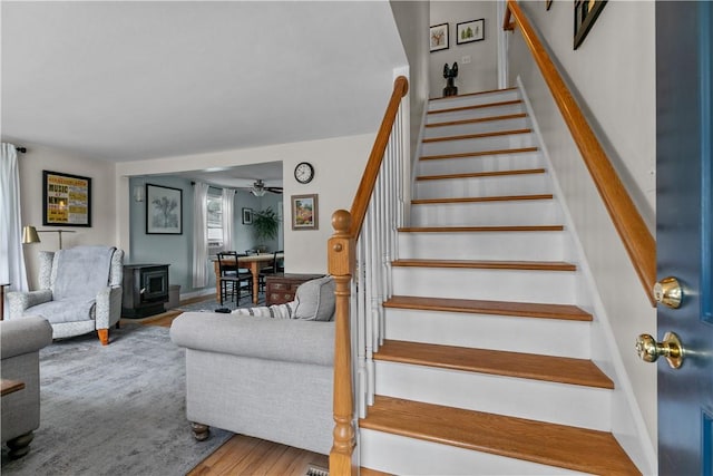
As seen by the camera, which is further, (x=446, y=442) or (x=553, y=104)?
(x=553, y=104)

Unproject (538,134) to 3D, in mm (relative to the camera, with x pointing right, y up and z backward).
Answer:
(1348, 767, -2555)

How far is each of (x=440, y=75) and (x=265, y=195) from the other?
206 inches

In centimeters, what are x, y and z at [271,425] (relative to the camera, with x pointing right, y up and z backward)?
(-44, -96, -178)

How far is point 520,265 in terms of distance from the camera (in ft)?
5.74

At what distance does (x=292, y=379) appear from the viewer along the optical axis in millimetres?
1719

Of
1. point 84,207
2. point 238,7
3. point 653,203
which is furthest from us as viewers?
point 84,207

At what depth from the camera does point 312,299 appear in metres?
1.92

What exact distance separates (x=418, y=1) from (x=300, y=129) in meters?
1.79

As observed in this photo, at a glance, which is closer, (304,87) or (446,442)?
(446,442)

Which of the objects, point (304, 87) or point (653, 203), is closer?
point (653, 203)

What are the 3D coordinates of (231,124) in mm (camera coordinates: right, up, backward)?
(-1337, 1212, -3682)

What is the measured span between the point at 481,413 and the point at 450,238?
1.00 meters

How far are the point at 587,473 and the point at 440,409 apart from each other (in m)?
0.51

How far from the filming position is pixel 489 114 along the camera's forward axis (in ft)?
11.1

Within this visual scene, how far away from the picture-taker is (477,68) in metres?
5.15

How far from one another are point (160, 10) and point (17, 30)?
0.90 metres

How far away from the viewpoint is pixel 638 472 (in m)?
1.02

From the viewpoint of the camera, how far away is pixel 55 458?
1812 mm

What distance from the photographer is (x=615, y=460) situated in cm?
108

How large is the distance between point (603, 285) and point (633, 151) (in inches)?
21.5

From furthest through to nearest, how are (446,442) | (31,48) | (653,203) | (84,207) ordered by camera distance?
1. (84,207)
2. (31,48)
3. (446,442)
4. (653,203)

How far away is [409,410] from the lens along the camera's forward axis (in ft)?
4.65
